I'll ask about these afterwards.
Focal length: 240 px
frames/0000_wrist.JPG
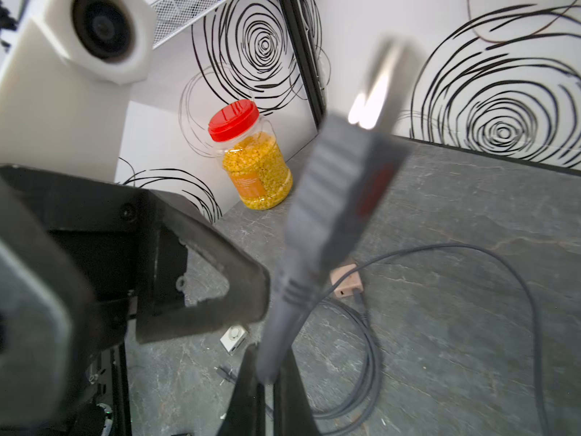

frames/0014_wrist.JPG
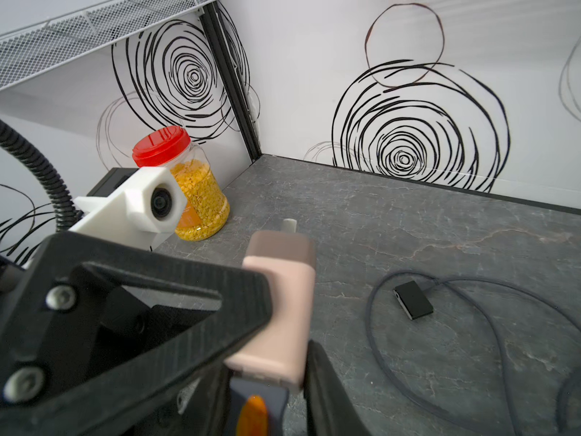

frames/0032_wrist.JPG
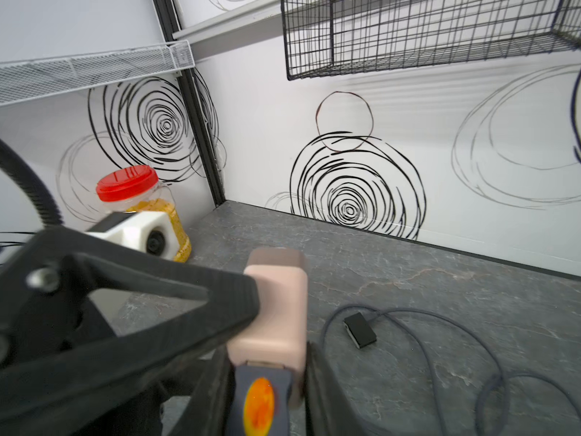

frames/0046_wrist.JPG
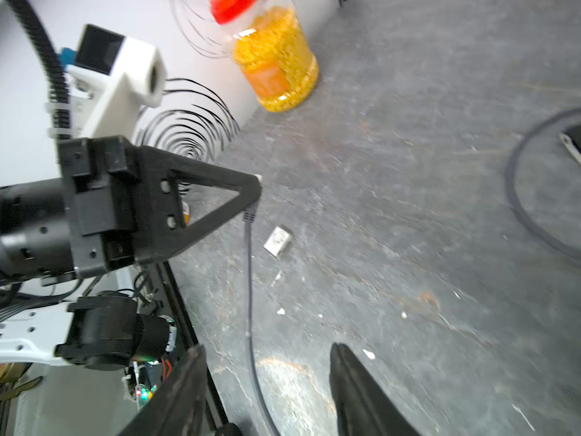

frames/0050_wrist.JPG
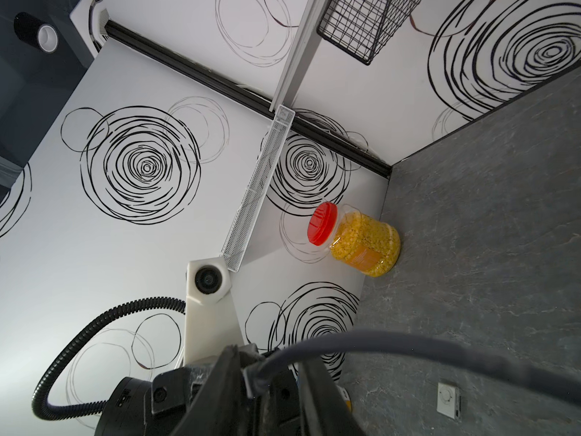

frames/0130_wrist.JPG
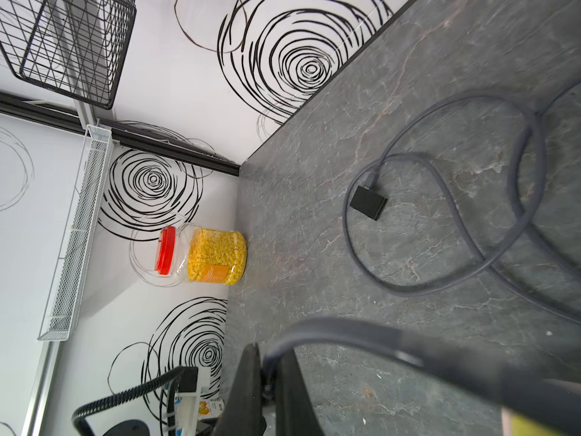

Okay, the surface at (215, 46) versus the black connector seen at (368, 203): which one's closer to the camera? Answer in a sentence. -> Of the surface at (215, 46) and the black connector seen at (368, 203), the camera is closer to the black connector seen at (368, 203).
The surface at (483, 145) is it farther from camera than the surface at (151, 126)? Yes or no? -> No
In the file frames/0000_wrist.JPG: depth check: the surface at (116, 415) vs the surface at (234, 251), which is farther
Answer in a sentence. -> Between the surface at (116, 415) and the surface at (234, 251), the greater distance from the camera belongs to the surface at (116, 415).
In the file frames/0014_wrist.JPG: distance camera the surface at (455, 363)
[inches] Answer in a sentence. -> The distance between the camera and the surface at (455, 363) comes out to 11.1 inches.
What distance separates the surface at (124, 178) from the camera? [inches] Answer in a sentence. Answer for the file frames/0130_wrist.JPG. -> The surface at (124, 178) lies at roughly 25.4 inches from the camera.
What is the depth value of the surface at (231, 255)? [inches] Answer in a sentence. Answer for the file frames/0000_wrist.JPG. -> Judging by eye, the surface at (231, 255) is 3.3 inches from the camera.
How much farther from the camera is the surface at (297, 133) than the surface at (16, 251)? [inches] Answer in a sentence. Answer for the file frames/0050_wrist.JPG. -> The difference in camera distance, the surface at (297, 133) minus the surface at (16, 251), is 11.3 inches.
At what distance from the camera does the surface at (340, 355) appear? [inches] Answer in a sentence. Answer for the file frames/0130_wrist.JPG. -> The surface at (340, 355) is at a depth of 12.7 inches.
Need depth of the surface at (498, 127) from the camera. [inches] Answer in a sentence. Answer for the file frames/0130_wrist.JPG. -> The surface at (498, 127) appears at a camera distance of 8.9 inches.
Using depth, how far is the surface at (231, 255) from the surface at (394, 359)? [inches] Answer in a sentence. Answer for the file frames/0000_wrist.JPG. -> The surface at (394, 359) lies at a distance from the surface at (231, 255) of about 11.9 inches.
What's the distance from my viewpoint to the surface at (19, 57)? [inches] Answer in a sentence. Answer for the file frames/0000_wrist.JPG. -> Judging by eye, the surface at (19, 57) is 2.9 inches from the camera.
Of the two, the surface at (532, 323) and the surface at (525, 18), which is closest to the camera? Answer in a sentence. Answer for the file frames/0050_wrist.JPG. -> Depth-wise, of the surface at (532, 323) and the surface at (525, 18), the nearer is the surface at (532, 323).
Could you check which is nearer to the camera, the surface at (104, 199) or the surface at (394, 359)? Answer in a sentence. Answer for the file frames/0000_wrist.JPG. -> Between the surface at (104, 199) and the surface at (394, 359), the one more in the foreground is the surface at (104, 199).
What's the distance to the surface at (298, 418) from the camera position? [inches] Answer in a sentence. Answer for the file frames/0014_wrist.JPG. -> The surface at (298, 418) has a depth from the camera of 10.7 inches.
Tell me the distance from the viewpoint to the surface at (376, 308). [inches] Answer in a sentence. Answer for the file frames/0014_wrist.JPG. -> Relative to the camera, the surface at (376, 308) sits at a depth of 13.4 inches.
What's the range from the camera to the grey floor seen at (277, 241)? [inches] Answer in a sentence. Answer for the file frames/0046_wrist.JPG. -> The grey floor seen at (277, 241) sits 14.6 inches from the camera.
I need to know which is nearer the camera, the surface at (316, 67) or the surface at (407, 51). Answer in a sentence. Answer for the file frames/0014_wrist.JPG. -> Checking the surface at (316, 67) against the surface at (407, 51), the one with less depth is the surface at (407, 51).
